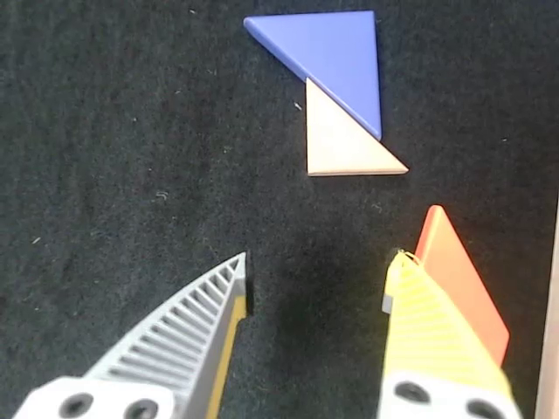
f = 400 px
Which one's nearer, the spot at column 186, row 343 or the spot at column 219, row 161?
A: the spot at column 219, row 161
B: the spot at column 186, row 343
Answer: B
